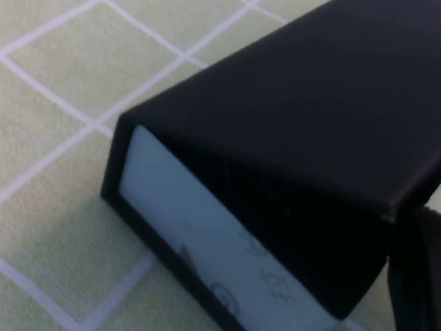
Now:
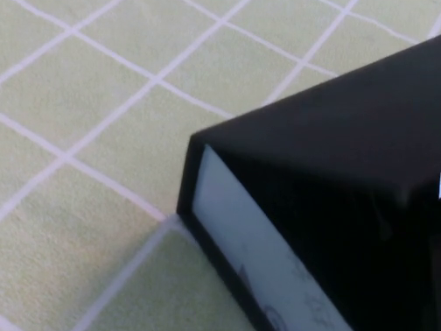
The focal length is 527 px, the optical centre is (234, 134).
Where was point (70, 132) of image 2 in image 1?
[6, 33]
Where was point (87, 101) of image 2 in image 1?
[27, 6]
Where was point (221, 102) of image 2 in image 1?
[164, 28]
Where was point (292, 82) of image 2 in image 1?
[237, 21]
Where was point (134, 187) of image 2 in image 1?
[63, 92]
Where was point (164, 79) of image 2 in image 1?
out of view
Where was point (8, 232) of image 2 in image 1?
out of view
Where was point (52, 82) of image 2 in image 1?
out of view
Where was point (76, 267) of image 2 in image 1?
out of view
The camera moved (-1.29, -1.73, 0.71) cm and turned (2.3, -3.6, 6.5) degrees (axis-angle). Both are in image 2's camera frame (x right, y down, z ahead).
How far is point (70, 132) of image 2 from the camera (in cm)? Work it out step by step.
In image 1: (6, 33)
Lens distortion: small
With the camera's turn undone = (6, 33) rotated by (-2.3, 3.6, -6.5) degrees = (37, 81)
Shift in y = 81 - 132 = -51 px
Pixels from centre = 81 - 134 = -53 px
Depth = (focal length * move down - pixels from centre * move ahead) / shift = (527 * (-1.73) - (-53) * 0.71) / (-51) = (-911.71 - (-37.63)) / (-51) = -874.08 / (-51) = 17.1 cm
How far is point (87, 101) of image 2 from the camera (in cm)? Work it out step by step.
In image 1: (27, 6)
Lens distortion: small
With the camera's turn undone = (27, 6) rotated by (-2.3, 3.6, -6.5) degrees = (54, 52)
Shift in y = 52 - 101 = -49 px
Pixels from centre = 52 - 134 = -82 px
Depth = (focal length * move down - pixels from centre * move ahead) / shift = (527 * (-1.73) - (-82) * 0.71) / (-49) = (-911.71 - (-58.22)) / (-49) = -853.49 / (-49) = 17.4 cm
